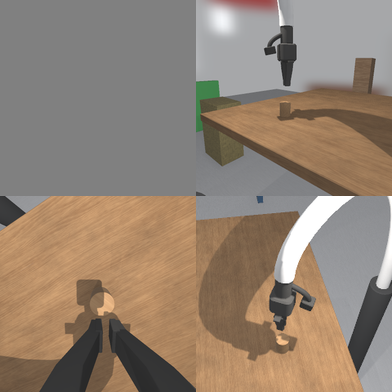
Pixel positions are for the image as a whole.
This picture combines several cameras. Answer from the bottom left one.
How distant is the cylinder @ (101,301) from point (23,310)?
174 mm.
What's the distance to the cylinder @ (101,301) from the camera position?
172 mm.
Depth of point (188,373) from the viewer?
273 mm.
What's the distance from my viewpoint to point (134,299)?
227 mm.
